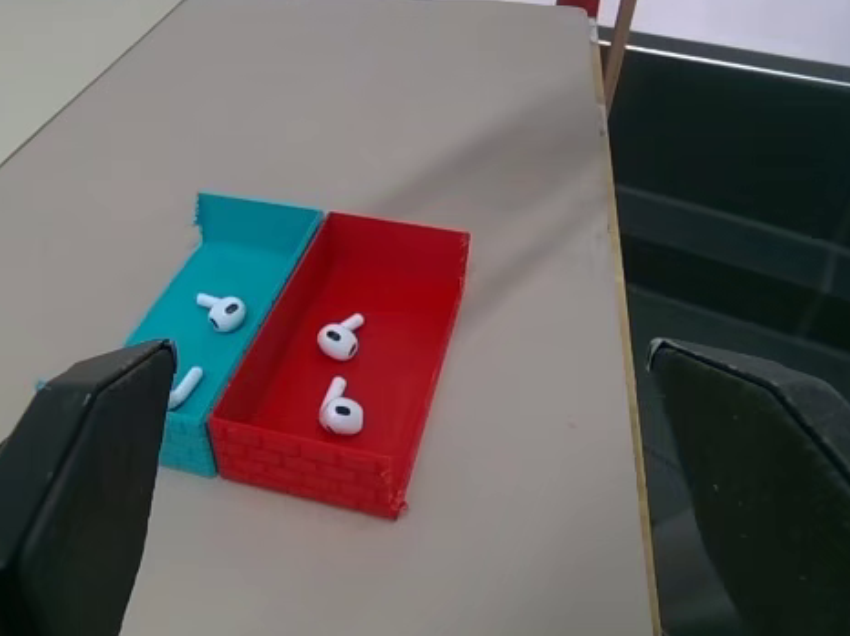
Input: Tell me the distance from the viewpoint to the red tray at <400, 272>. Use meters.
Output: 0.355 meters
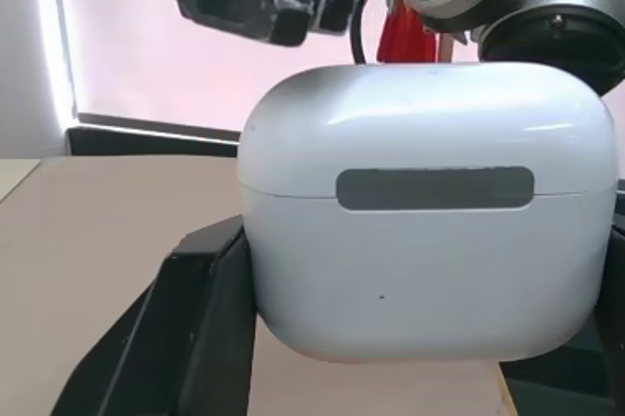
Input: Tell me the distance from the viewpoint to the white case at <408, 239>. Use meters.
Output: 0.085 meters
